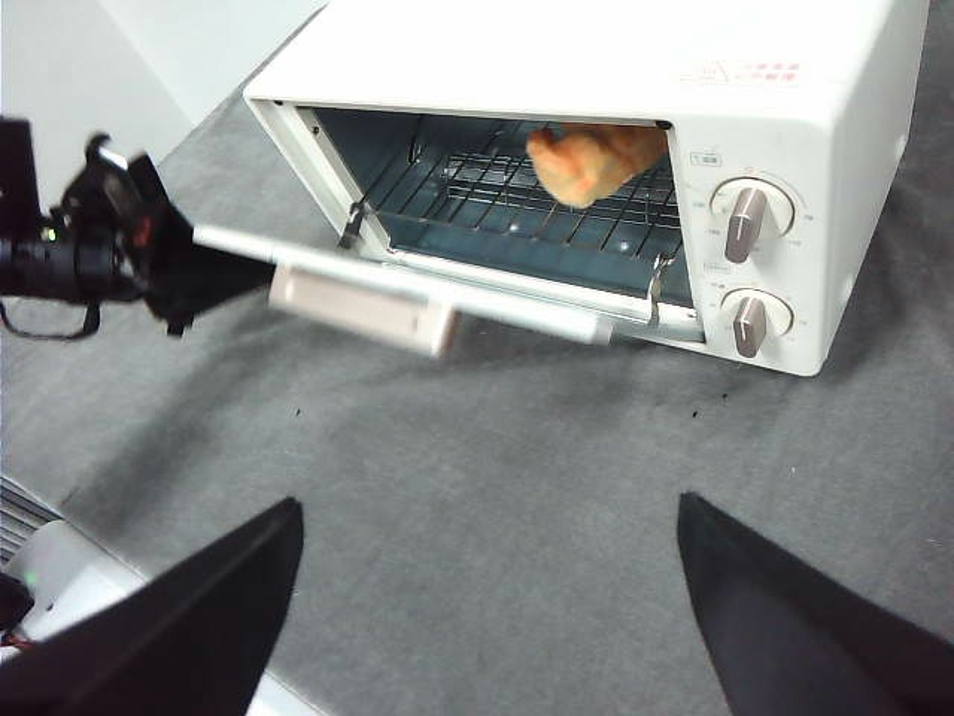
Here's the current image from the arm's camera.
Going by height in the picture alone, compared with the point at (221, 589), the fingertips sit higher.
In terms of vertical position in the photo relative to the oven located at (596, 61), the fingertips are further down.
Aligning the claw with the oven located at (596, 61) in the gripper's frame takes 5.1 centimeters right and 8.7 centimeters up.
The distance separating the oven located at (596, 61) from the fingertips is 26.7 centimeters.
